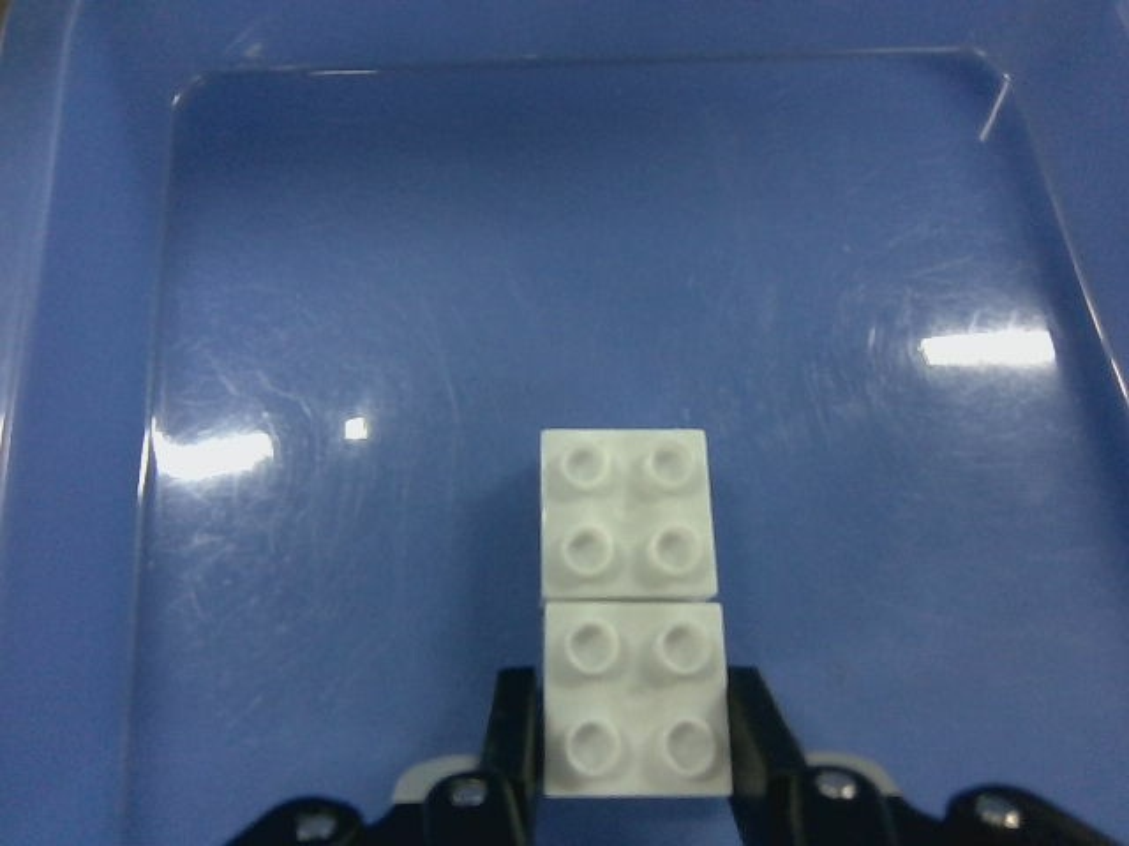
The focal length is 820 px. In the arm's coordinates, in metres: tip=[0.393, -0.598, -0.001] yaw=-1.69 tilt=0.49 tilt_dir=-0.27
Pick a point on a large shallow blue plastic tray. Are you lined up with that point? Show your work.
Large shallow blue plastic tray: pixel (452, 228)
Where the gripper would land: (630, 723)
Offset right in the image ≈ -0.038 m
Offset up in the image ≈ 0.111 m
Image right, in the arm's axes = (cos(yaw), sin(yaw)) = (cos(-1.69), sin(-1.69)) = (-0.119, -0.993)
Image up, in the arm's axes = (-sin(yaw), cos(yaw)) = (0.993, -0.119)
Move = offset right × image right + offset up × image up = -0.038 × (-0.119, -0.993) + 0.111 × (0.993, -0.119) = (0.115, 0.025) m
Target = tip + move = (0.393, -0.598) + (0.115, 0.025) = (0.508, -0.573) m
Distance to move = √(0.115² + 0.025²) = 0.118 m
Lined up (within 0.02 m)? 0.118 ≥ 0.02, so no
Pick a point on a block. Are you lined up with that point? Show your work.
Block: pixel (637, 718)
Where the gripper would land: (630, 723)
Offset right in the image ≈ -0.001 m
Offset up in the image ≈ 0.001 m
Image right, in the arm's axes = (cos(yaw), sin(yaw)) = (cos(-1.69), sin(-1.69)) = (-0.119, -0.993)
Image up, in the arm's axes = (-sin(yaw), cos(yaw)) = (0.993, -0.119)
Move = offset right × image right + offset up × image up = -0.001 × (-0.119, -0.993) + 0.001 × (0.993, -0.119) = (0.001, 0.001) m
Target = tip + move = (0.393, -0.598) + (0.001, 0.001) = (0.394, -0.597) m
Distance to move = √(0.001² + 0.001²) = 0.001 m
Lined up (within 0.02 m)? 0.001 < 0.02, so yes
